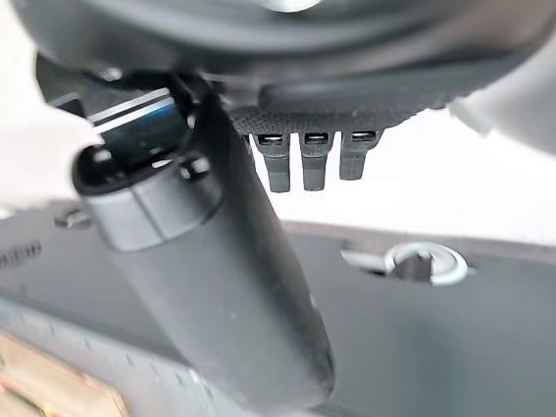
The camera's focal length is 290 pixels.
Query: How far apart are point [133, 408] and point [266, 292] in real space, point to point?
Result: about 56.7 cm
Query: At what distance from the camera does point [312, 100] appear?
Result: about 6.5 cm
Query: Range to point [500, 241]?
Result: about 55.3 cm
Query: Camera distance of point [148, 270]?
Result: about 6.0 cm
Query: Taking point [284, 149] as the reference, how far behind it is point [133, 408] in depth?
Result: about 31.6 cm
